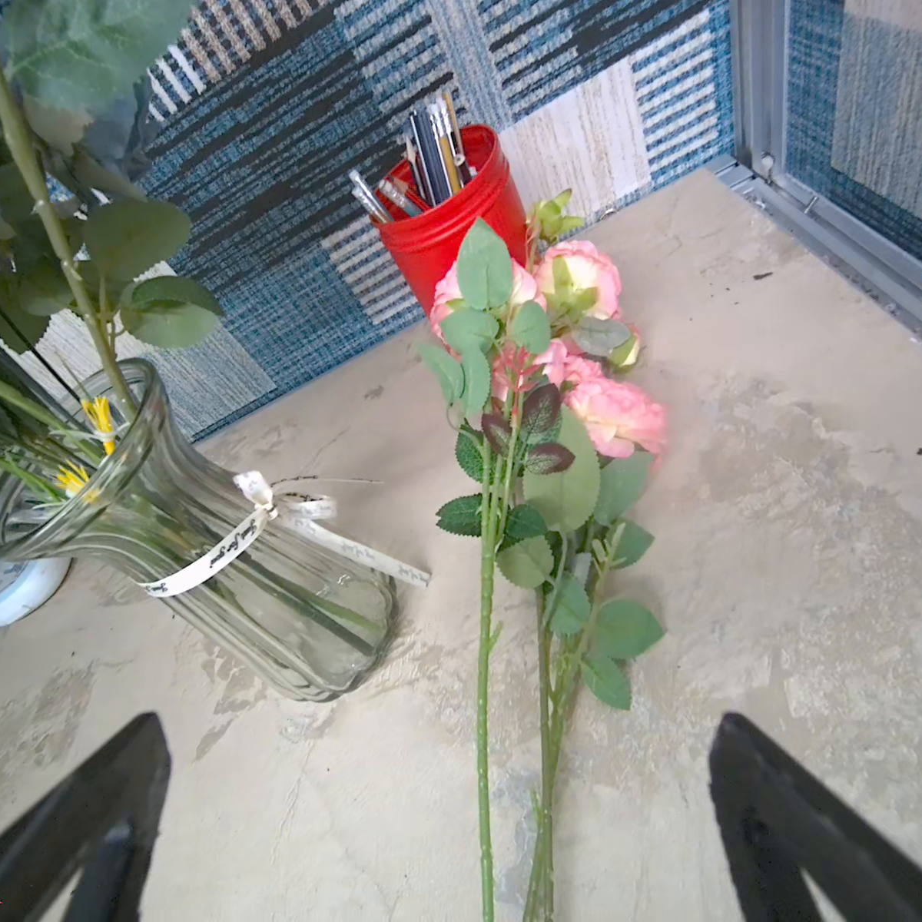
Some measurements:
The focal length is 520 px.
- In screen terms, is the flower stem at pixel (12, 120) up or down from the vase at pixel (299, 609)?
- up
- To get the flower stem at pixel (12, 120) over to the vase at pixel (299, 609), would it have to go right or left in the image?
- right
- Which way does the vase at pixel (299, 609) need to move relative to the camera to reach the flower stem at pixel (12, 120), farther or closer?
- closer
